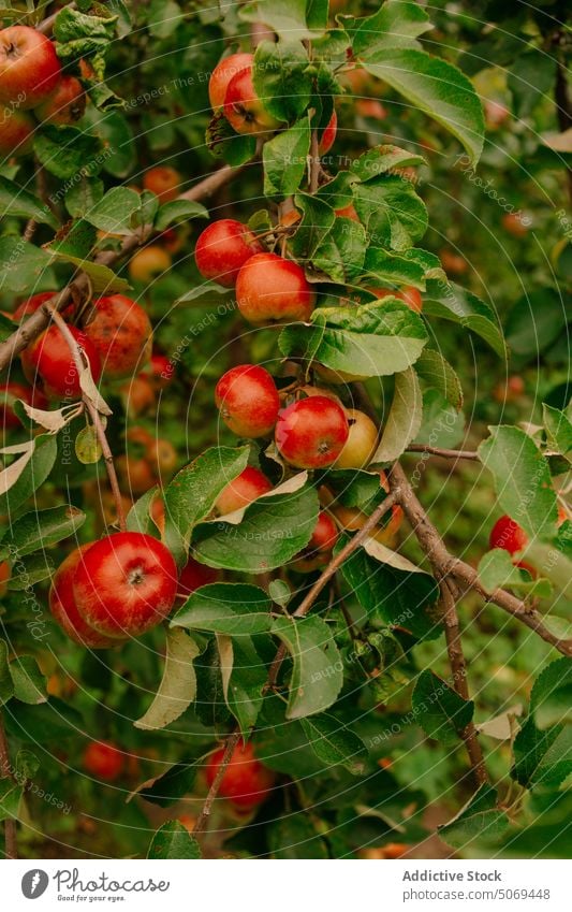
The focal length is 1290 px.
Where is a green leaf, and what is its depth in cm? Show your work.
Position in the image: (360, 338)
Edges: (279, 341), (426, 336)
Size in the image = √((426 − 279)² + (341 − 336)²) = 147 px
True size ≈ 9.2 cm
Depth = focal length × true size ÷ size in the image = 1290 × 9.2 ÷ 147 = 80.7 cm
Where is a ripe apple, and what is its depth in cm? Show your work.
Position in the image: (69, 606)
Edges: (61, 563), (88, 648)
Size in the image = √((88 − 61)² + (648 − 563)²) = 89 px
True size ≈ 5.9 cm
Depth = focal length × true size ÷ size in the image = 1290 × 5.9 ÷ 89 = 85.5 cm
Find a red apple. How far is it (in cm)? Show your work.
Position in the image: (126, 584)
Edges: (90, 625), (160, 541)
Size in the image = √((160 − 90)² + (625 − 541)²) = 109 px
True size ≈ 6.7 cm
Depth = focal length × true size ÷ size in the image = 1290 × 6.7 ÷ 109 = 79.3 cm
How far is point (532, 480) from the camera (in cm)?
82.1
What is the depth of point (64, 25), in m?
0.885
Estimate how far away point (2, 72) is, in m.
0.893
